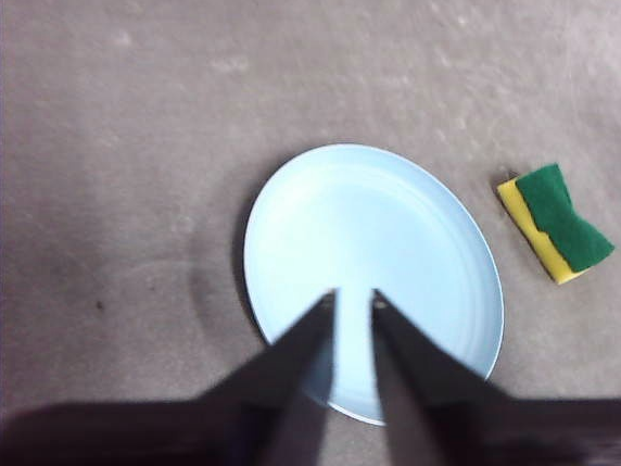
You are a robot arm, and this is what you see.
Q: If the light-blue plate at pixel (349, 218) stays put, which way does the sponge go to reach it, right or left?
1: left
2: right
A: 1
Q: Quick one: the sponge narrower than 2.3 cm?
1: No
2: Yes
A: 1
